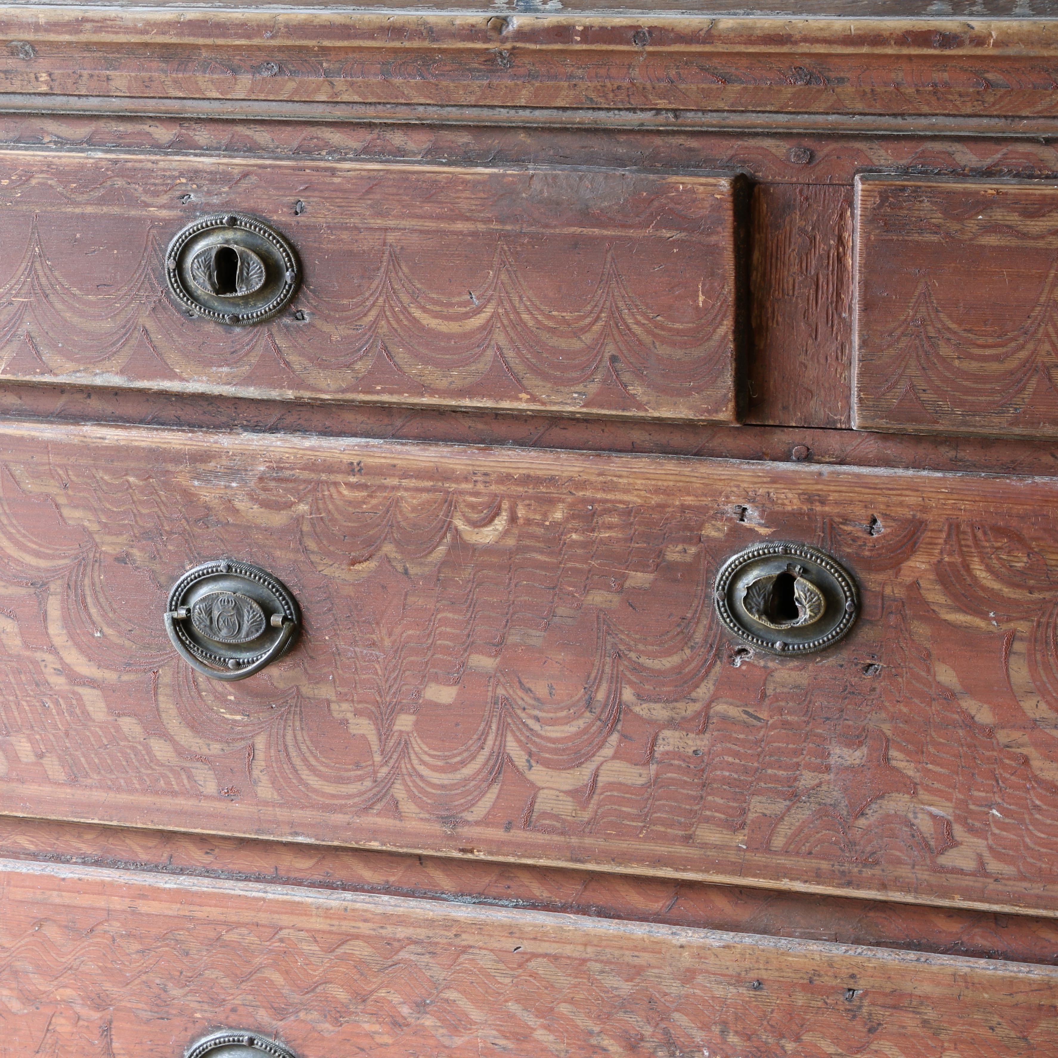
How far into the scene is the spot at (1020, 496), counting from the camera?
a) 173 millimetres
b) 1247 millimetres
c) 645 millimetres
d) 334 millimetres
c
Camera-to-dark metal hardware at (786, 598) range?
a) 1062 millimetres
b) 678 millimetres
b
Please tell me the depth of the spot at (1022, 524) as seen from the camera.
a) 645 millimetres
b) 164 millimetres
c) 326 millimetres
a
Would you say the oval escutcheon plate at (231, 618) sits under 380 millimetres away from the camera?
a) No
b) Yes
a
how far is the oval escutcheon plate at (231, 618) from the dark metal hardware at (786, 598) in real life
a) 386 millimetres
b) 248 millimetres
c) 160 millimetres
b
Range to the spot at (123, 477)?
a) 1050 millimetres
b) 709 millimetres
b
